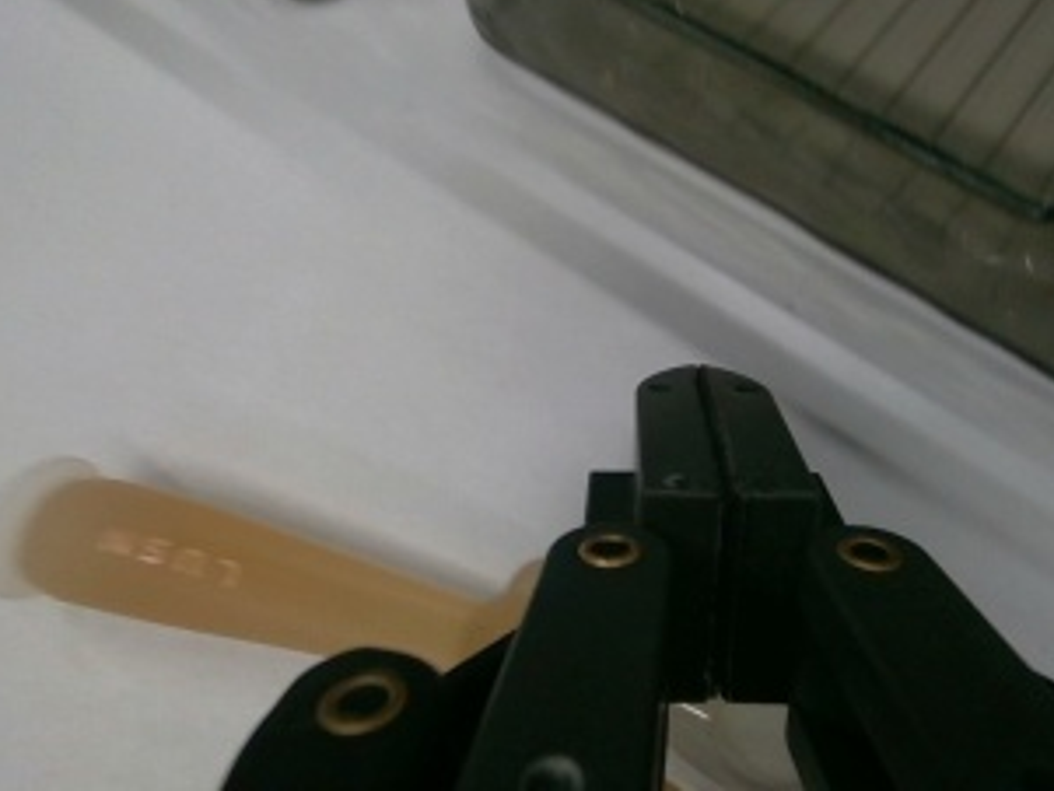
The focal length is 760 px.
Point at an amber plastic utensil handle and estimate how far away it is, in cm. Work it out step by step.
Location: (208, 565)
Edges: (251, 640), (274, 526)
Apparent span = sqrt((274 - 251)**2 + (640 - 526)**2) = 116 px
Real span ~ 1.6 cm
Depth = focal length * real span / apparent span = 760 * 1.6 / 116 = 10.5 cm
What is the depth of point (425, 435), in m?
0.124
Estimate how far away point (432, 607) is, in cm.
9.4
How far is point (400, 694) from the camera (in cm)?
5.6
